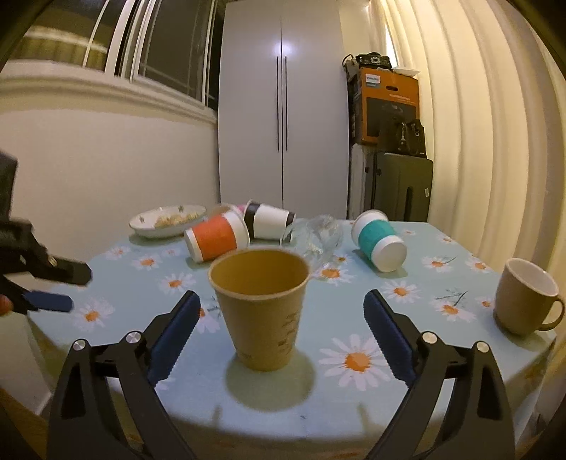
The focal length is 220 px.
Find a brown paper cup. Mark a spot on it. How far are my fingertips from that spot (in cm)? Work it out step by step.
Where the fingertips would meet: at (282, 295), depth ≈ 12.9 cm
Brown paper cup: at (260, 286), depth ≈ 17.6 cm
Ahead = object depth - fingertip depth = 17.6 - 12.9 = 4.7 cm
Right of the fingertips ≈ -1.8 cm
Down from the fingertips ≈ 0.6 cm
Distance = sqrt(ahead^2 + right^2 + down^2) = sqrt(4.7^2 + (-1.8)^2 + 0.6^2) = 5.1 cm
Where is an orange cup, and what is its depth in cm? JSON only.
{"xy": [223, 234], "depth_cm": 32.8}
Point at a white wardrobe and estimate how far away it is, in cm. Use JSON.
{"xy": [283, 93], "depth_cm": 138.2}
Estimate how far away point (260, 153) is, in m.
1.559
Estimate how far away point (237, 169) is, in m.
1.616
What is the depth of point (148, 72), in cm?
68.2
